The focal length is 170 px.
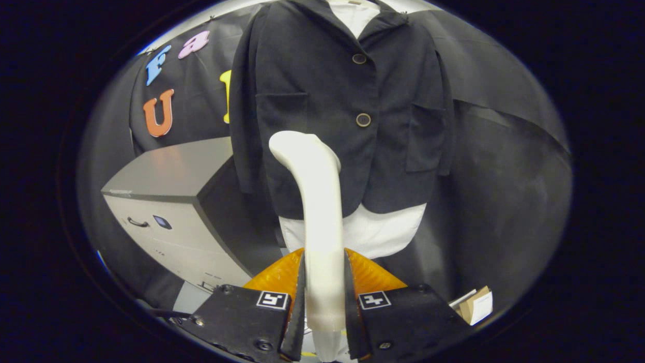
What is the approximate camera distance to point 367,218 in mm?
318

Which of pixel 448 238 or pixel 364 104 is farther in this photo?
pixel 448 238

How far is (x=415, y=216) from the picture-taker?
1.109 feet

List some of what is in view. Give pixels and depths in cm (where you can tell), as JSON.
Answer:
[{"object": "grey cabinet", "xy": [168, 201]}, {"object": "small cardboard box", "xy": [476, 304]}, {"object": "white shirt", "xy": [380, 232], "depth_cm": 33.4}, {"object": "garment steamer", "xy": [316, 201], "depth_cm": 12.9}, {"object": "dark buttoned jacket", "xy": [323, 98], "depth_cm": 21.8}]

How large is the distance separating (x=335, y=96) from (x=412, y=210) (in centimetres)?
30.6

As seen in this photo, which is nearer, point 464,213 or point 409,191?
point 409,191

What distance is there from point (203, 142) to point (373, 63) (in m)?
0.469

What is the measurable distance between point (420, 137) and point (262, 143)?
0.275 m

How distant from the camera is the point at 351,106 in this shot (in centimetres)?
22.7

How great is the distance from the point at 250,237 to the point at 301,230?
0.154 m

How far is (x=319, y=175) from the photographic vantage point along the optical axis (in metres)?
0.137

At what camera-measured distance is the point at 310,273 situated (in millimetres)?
102

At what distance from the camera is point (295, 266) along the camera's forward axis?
0.105 meters

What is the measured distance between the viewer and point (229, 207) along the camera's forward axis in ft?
0.892

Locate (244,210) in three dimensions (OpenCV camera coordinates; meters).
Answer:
(-0.173, 0.072, 0.334)

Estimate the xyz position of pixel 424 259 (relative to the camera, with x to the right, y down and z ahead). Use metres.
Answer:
(0.590, 0.521, 0.726)

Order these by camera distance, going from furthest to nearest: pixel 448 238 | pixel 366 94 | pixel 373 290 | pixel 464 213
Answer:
pixel 448 238 → pixel 464 213 → pixel 366 94 → pixel 373 290

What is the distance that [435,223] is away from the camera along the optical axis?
0.657 metres
